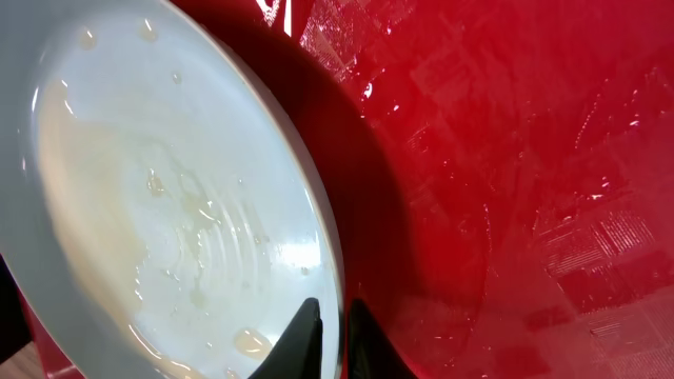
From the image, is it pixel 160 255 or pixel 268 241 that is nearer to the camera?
pixel 268 241

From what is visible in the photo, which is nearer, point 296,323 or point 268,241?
point 296,323

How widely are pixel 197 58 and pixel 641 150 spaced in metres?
0.112

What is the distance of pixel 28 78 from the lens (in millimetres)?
127

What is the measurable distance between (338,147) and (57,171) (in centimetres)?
12.6

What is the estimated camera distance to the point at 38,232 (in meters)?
0.150

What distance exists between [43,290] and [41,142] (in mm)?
68

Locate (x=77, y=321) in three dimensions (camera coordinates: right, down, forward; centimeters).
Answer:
(-11.9, 6.2, 15.7)

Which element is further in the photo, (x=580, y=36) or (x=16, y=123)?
(x=16, y=123)

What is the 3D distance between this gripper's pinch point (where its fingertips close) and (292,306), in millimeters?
25

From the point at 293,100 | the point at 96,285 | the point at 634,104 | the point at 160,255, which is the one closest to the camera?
the point at 634,104

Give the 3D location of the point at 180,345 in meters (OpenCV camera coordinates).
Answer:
(-0.067, 0.069, 0.149)

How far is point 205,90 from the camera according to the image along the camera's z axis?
0.333ft

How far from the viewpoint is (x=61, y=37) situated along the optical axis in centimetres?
11.5

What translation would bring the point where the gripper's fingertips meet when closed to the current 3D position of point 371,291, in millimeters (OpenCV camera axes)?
(12, -2, 14)

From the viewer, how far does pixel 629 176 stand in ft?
0.243

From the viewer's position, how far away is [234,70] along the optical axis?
0.312 ft

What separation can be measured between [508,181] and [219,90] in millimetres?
83

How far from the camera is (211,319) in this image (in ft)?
0.444

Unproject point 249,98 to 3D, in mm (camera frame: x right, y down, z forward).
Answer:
(-24, -25, 97)

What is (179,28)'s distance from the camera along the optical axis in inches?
3.85

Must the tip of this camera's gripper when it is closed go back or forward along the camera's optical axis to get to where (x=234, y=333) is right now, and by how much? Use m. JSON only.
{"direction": "forward", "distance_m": 0.037}

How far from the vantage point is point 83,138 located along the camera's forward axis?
13.2 cm

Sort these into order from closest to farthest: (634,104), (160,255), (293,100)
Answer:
(634,104)
(293,100)
(160,255)

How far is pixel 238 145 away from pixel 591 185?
9.2cm

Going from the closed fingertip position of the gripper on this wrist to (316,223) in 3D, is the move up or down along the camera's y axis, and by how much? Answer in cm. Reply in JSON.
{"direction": "up", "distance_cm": 2.4}

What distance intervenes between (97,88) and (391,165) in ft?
0.352
